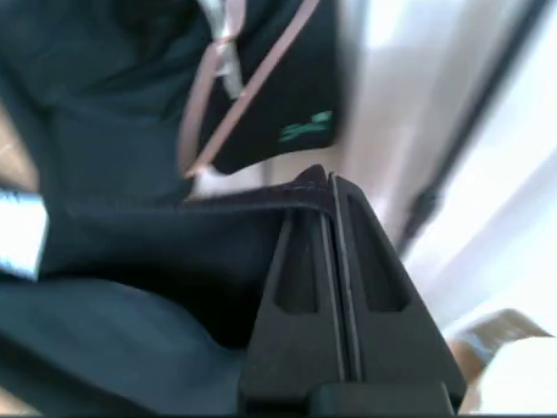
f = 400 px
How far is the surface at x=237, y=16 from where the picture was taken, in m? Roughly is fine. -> 0.51
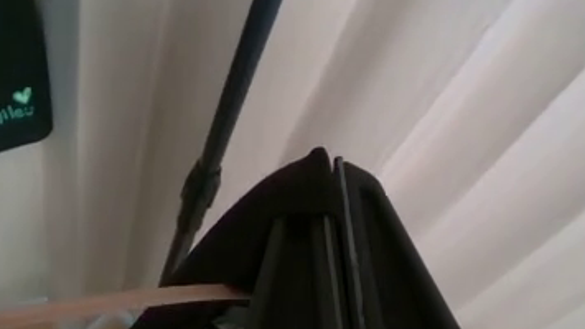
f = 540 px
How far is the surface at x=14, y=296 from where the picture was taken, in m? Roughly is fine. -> 1.14
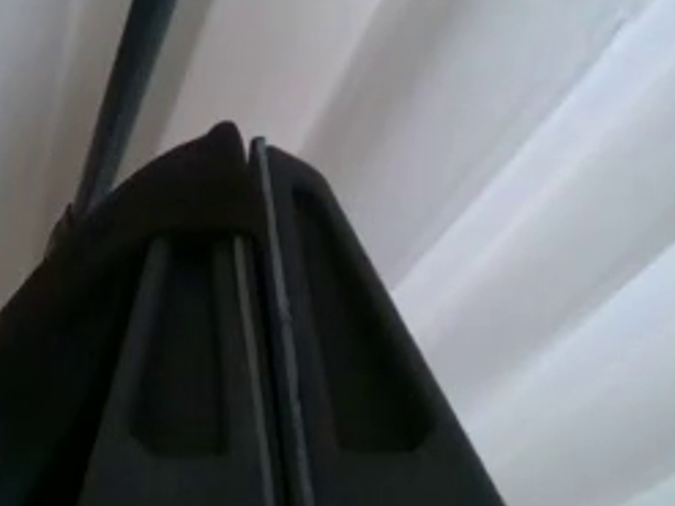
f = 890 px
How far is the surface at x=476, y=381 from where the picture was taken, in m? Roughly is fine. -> 0.93
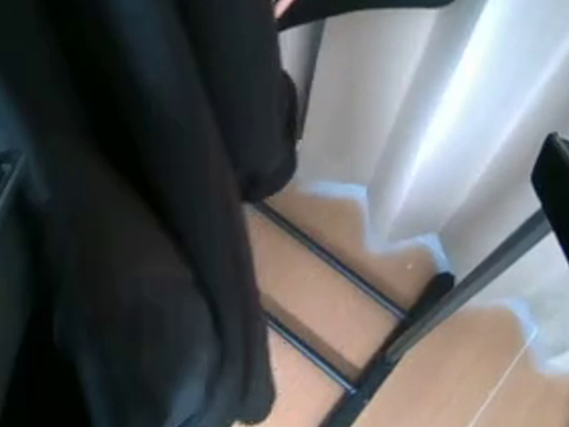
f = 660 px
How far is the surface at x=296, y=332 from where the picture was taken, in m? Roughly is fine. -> 1.25
